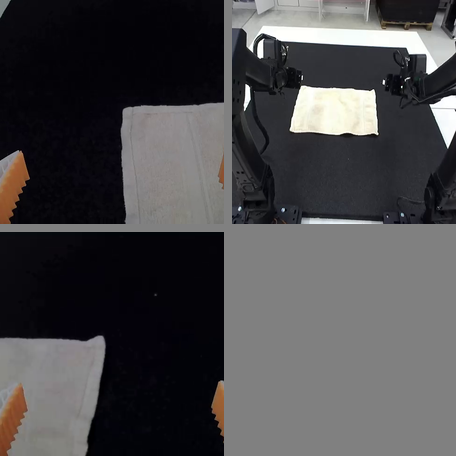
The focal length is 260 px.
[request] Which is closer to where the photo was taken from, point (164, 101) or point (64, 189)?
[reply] point (64, 189)
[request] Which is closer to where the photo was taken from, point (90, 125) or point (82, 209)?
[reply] point (82, 209)
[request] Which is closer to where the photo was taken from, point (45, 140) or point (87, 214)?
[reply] point (87, 214)
